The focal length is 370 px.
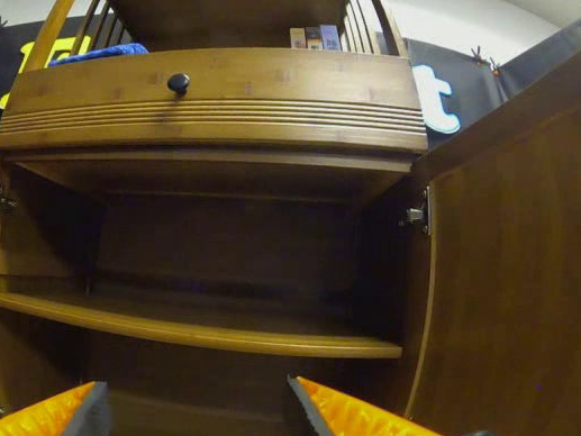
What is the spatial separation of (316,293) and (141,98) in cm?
52.6

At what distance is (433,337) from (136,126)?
0.411m

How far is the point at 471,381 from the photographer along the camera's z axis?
24.3cm

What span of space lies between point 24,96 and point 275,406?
780 millimetres

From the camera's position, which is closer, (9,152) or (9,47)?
(9,152)

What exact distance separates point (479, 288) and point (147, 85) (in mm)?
432

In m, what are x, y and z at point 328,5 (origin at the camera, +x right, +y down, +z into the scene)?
(0.130, -0.565, 0.721)

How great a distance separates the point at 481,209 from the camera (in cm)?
27.5

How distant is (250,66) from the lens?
404 millimetres

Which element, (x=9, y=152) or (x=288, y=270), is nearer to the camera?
(x=9, y=152)

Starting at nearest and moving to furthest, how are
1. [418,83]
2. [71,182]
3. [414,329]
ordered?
1. [414,329]
2. [71,182]
3. [418,83]

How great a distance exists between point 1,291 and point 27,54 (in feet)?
3.125

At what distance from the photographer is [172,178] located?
506 millimetres

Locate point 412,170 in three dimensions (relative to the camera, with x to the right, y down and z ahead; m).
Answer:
(0.144, -0.061, 0.397)

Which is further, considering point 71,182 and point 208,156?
point 71,182

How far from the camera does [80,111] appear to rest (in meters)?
0.381

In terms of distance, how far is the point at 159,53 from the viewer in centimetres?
40.8

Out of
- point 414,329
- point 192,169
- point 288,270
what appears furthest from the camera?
point 288,270

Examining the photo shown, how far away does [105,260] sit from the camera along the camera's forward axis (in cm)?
69.6

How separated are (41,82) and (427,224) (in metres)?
0.541

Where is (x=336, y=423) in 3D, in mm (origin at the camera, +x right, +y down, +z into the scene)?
(22, 82, 110)

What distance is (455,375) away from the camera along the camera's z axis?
267 millimetres

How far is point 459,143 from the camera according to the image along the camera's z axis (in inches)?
12.01
